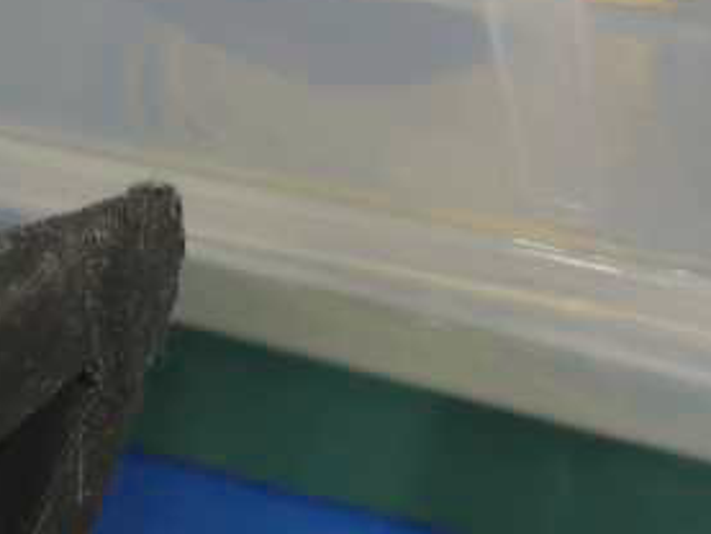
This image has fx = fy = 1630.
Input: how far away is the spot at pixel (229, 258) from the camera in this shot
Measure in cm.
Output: 22.3cm.
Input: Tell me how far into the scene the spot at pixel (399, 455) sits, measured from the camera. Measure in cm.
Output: 27.8cm.
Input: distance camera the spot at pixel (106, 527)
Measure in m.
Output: 0.279m.
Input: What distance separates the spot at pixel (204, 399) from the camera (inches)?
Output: 11.2in.
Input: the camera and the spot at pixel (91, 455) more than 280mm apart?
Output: Nope.
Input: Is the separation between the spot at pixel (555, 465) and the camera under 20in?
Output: Yep.
